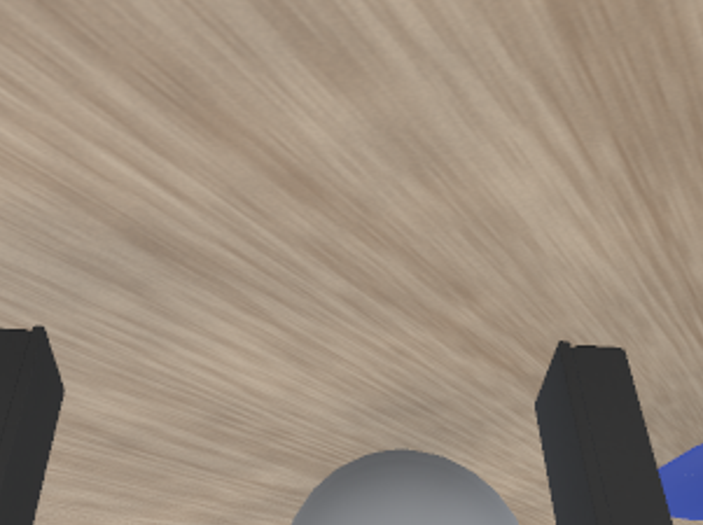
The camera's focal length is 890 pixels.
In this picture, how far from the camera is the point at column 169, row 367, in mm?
177 millimetres
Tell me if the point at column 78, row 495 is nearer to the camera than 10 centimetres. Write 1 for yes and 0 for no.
0
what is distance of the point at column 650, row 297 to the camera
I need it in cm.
17.4 centimetres
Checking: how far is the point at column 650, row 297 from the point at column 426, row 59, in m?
0.093 metres
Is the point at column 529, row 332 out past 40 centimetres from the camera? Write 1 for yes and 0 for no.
0
